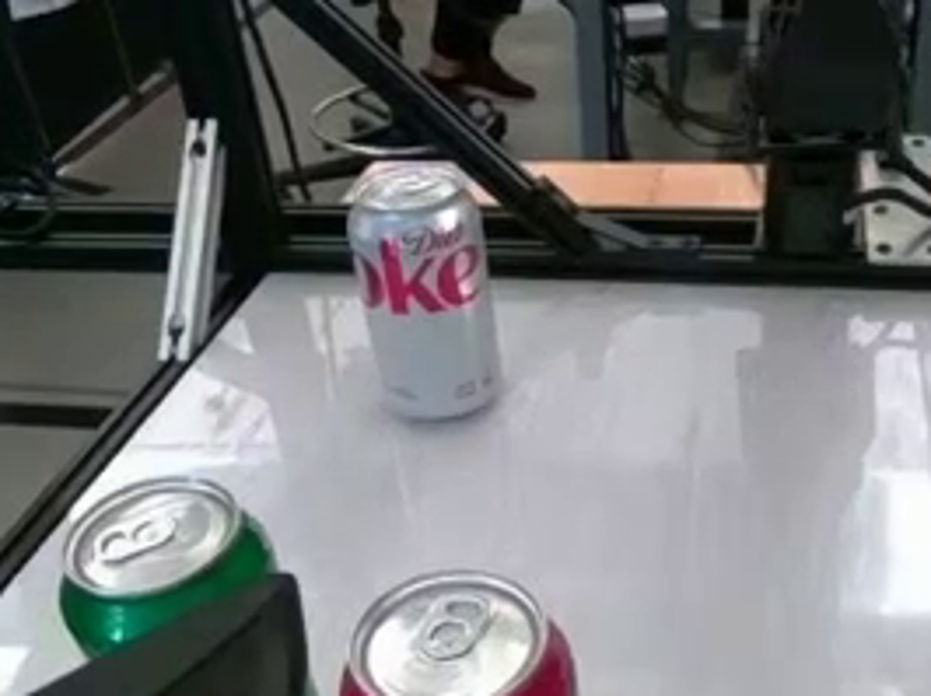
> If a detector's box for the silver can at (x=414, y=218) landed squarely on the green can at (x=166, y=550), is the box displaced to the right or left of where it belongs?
Left
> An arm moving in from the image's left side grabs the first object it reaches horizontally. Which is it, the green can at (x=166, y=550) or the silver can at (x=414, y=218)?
The green can
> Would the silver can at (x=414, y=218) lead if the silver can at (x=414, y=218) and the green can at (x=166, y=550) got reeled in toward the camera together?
No
